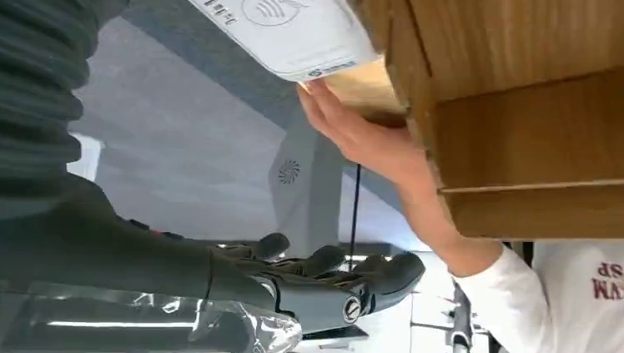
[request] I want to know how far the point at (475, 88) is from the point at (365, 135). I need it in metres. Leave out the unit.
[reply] 0.146
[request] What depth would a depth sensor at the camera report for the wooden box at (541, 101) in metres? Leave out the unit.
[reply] 0.169
